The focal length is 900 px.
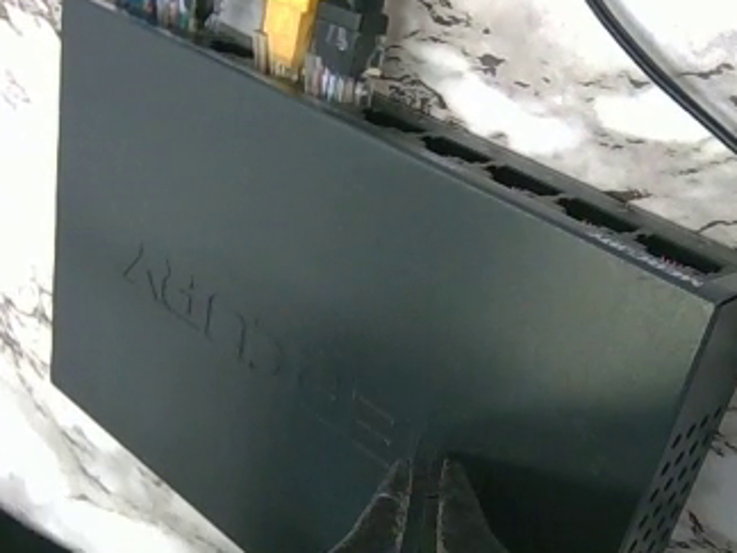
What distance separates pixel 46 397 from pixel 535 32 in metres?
0.22

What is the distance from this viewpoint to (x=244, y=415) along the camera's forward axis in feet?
0.61

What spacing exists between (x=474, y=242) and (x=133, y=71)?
91mm

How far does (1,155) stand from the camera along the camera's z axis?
293mm

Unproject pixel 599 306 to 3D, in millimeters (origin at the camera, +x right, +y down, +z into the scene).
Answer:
(32, 4, 122)

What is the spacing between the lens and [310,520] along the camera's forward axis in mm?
177

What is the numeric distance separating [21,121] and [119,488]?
0.11 metres

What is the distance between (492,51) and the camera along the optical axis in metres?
0.16

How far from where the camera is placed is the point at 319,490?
17.3cm

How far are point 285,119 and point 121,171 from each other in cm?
5.5

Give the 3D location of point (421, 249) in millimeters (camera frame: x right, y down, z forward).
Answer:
(9, -4, 144)

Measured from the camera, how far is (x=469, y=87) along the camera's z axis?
0.16 metres

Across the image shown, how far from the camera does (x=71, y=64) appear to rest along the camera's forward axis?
206mm

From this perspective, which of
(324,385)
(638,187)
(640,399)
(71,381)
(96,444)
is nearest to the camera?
(640,399)

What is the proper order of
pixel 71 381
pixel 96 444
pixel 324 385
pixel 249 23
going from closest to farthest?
pixel 324 385 < pixel 249 23 < pixel 71 381 < pixel 96 444

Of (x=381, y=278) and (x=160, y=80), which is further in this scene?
(x=160, y=80)

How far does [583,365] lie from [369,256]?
0.04 meters

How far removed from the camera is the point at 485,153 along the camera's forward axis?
0.15m

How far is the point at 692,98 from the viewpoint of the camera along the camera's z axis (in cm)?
13.3

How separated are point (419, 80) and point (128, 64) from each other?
6.1 centimetres

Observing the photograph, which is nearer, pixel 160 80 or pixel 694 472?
pixel 694 472

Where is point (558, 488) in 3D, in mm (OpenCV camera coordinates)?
(29, 32, 132)

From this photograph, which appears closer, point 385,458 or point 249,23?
point 385,458
